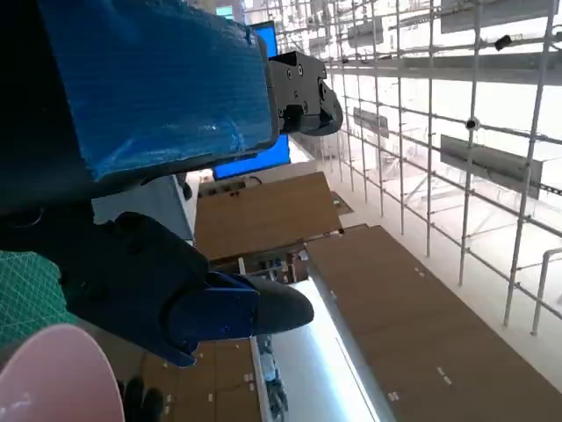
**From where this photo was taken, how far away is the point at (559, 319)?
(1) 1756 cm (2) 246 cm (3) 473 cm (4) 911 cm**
(2)

